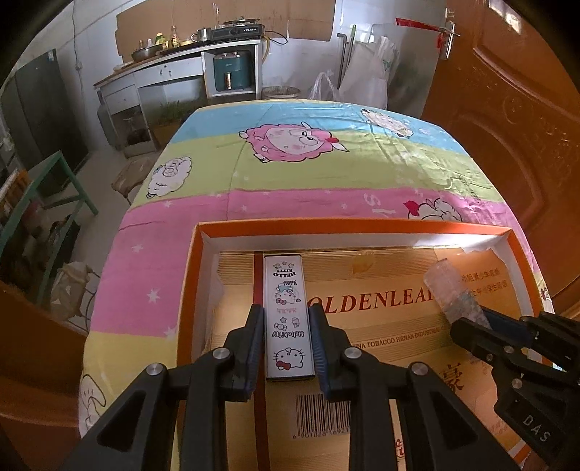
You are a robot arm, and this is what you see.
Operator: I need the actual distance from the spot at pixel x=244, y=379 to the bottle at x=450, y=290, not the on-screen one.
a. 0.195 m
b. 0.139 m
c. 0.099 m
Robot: b.
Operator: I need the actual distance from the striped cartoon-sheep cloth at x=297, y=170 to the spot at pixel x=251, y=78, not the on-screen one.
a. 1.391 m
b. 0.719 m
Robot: a.
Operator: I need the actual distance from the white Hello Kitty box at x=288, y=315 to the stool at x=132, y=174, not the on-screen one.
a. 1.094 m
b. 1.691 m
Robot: a.
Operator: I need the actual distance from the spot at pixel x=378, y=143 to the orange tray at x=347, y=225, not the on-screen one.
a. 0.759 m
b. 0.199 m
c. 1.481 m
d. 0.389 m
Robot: b.
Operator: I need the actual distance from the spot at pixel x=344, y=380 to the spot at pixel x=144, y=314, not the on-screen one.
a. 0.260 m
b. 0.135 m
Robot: b.
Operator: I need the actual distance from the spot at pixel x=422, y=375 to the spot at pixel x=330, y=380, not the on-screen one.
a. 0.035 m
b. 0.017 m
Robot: a.
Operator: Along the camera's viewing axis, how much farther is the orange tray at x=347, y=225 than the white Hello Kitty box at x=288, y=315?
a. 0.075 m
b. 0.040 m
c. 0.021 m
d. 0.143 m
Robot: c.
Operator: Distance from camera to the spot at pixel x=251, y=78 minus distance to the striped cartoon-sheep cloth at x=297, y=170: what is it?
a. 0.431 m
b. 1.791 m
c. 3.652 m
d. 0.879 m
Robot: d.
